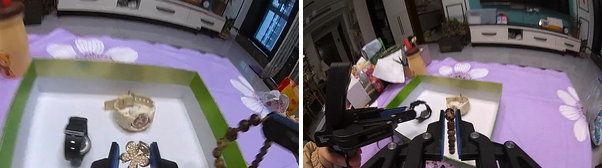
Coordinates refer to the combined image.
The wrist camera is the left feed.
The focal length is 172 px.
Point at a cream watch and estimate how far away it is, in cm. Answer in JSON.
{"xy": [135, 112], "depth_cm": 23.9}
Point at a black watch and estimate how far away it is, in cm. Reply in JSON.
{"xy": [76, 142], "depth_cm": 16.5}
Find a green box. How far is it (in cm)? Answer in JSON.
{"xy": [8, 121], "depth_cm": 14.6}
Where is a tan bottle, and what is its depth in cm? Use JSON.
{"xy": [10, 43], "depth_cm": 23.1}
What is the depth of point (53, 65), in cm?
23.3
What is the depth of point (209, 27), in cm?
193.3
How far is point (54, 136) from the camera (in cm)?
22.4
